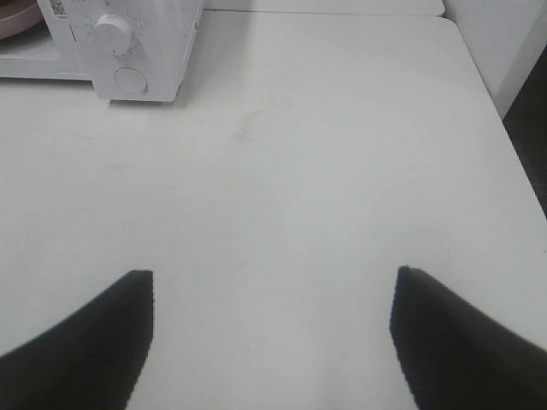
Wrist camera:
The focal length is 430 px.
After a quarter turn to the left, which edge would the knob be closer to, the top or bottom?
Bottom
A card covers exactly one half of the image, left or right. Which half must it be if the knob is showing?
Right
If you guide a person facing the camera toward the round button @ <130, 80> by clock directions, with 12 straight ahead, is it closer to 3 o'clock or 9 o'clock?
3 o'clock
